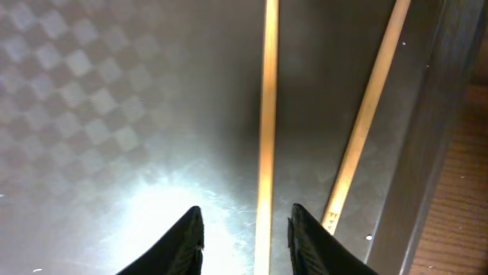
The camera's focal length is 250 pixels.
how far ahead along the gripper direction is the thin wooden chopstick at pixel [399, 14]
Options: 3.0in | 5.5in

3.0in

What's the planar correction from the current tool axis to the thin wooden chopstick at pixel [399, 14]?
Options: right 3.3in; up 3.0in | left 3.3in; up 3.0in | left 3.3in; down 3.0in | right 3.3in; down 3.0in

right 3.3in; up 3.0in

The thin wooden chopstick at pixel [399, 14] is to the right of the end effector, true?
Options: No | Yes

Yes

